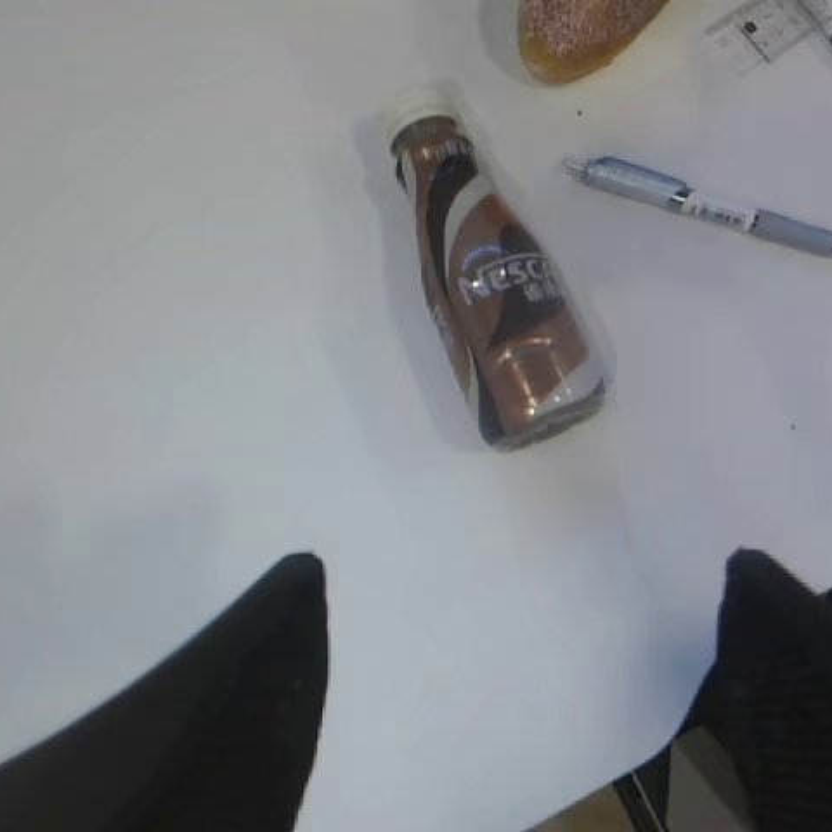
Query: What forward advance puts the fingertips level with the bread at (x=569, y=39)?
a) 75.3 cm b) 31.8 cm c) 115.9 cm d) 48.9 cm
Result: b) 31.8 cm
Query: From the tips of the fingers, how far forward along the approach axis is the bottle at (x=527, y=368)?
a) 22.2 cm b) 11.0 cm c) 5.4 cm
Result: a) 22.2 cm
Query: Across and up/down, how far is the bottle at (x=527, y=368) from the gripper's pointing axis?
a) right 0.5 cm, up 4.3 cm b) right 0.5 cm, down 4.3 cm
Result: b) right 0.5 cm, down 4.3 cm
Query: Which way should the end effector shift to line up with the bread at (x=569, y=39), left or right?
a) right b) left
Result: a) right
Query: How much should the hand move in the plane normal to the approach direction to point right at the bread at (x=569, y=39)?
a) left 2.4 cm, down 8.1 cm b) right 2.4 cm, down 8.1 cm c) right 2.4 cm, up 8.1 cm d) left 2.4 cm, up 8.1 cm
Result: c) right 2.4 cm, up 8.1 cm
